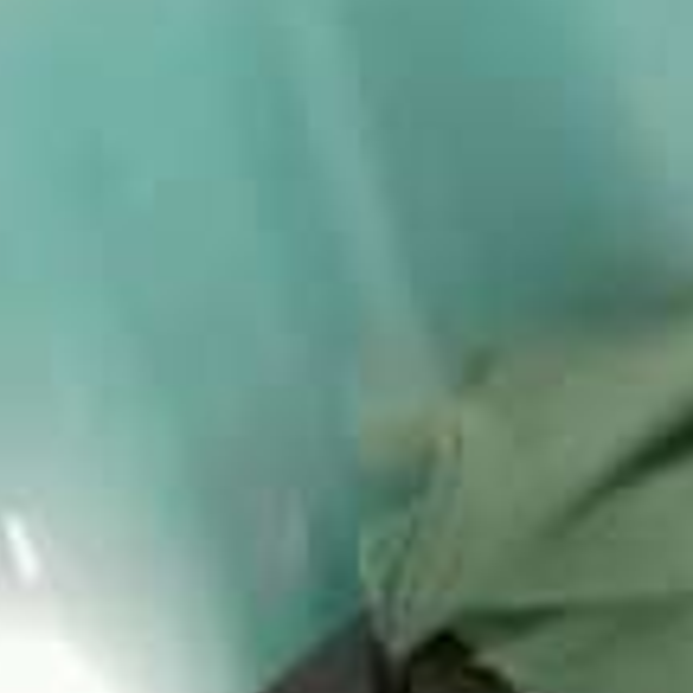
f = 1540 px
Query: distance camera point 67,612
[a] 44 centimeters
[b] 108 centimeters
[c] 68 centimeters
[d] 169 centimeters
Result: [a] 44 centimeters
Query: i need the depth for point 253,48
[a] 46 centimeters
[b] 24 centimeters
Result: [a] 46 centimeters
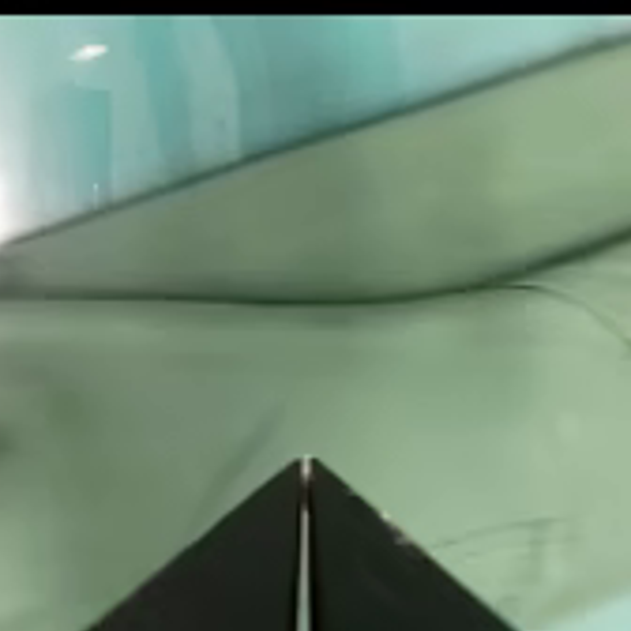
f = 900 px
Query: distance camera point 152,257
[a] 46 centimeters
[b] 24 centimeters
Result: [b] 24 centimeters
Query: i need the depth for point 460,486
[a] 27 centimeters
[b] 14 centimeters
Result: [a] 27 centimeters
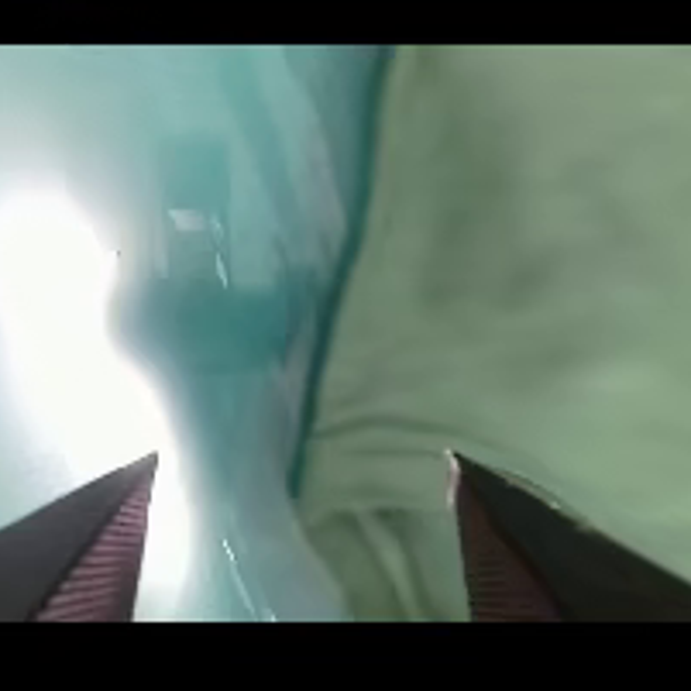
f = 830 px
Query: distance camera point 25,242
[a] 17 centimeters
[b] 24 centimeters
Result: [b] 24 centimeters
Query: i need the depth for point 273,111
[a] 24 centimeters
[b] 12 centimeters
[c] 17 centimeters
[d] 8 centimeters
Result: [a] 24 centimeters
